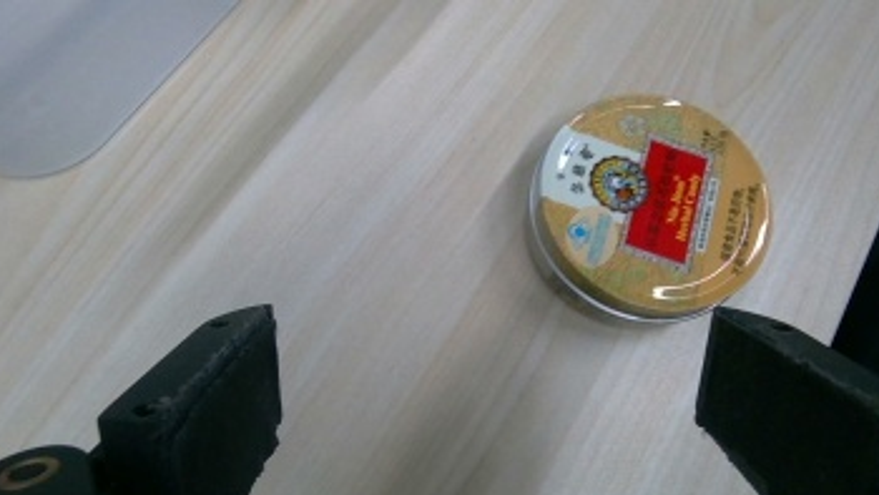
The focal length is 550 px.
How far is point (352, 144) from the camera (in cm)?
18.3
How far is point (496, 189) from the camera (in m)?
0.182
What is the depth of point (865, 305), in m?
0.255
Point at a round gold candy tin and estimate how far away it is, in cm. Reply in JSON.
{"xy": [651, 202], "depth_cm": 15.8}
